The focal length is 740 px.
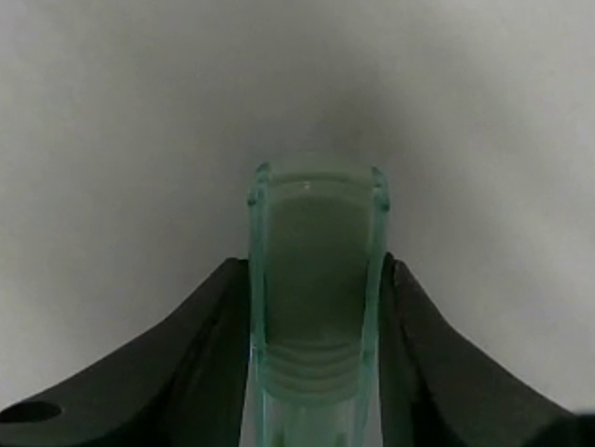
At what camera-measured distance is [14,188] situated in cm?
15.3

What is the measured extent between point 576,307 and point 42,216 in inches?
4.56

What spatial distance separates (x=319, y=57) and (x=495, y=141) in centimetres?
3.9

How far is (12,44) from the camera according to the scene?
141mm

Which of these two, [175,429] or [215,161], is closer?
[175,429]

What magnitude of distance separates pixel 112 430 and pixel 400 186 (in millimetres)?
95

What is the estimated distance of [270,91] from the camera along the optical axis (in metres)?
0.143

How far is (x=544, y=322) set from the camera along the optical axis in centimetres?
16.3

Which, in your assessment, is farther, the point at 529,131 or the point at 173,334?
the point at 529,131

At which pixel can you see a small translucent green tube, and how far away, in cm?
[315,334], 14.1 cm

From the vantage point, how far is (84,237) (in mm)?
157

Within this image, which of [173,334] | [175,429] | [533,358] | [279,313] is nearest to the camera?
[175,429]

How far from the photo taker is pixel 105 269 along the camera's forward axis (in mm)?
161

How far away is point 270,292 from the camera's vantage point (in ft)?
0.453

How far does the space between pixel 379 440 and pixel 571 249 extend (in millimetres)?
64

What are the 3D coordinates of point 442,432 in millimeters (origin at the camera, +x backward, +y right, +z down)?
(-69, 13, 19)

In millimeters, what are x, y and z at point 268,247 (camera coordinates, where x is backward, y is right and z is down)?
(-134, -5, 4)

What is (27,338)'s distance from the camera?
0.168 metres
